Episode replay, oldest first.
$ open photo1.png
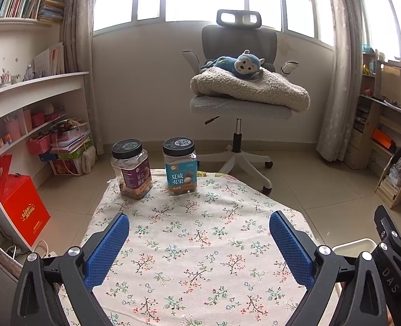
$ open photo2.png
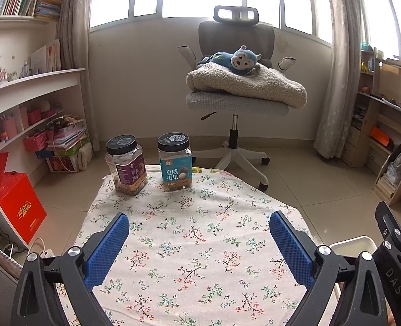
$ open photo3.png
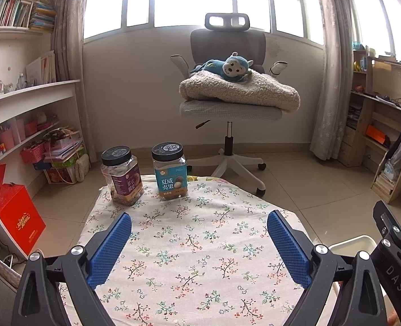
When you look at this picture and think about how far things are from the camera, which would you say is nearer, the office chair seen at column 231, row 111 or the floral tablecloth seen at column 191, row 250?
floral tablecloth

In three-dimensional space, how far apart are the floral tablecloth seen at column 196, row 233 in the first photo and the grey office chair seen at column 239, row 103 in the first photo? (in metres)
0.544

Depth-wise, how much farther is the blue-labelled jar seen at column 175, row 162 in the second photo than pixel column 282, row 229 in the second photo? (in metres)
0.398

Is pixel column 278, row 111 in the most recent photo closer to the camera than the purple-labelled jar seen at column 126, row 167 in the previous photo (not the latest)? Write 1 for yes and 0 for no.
0

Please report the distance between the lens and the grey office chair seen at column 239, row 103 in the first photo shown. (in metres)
0.702

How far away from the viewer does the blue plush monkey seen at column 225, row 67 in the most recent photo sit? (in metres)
0.702

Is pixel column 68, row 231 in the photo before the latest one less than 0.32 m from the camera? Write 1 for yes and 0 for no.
0

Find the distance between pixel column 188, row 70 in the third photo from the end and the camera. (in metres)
1.163

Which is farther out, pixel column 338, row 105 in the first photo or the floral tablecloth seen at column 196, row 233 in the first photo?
pixel column 338, row 105 in the first photo

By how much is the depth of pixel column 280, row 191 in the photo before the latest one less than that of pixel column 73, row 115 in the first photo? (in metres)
0.170

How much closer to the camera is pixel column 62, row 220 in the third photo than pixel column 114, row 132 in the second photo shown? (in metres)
0.610

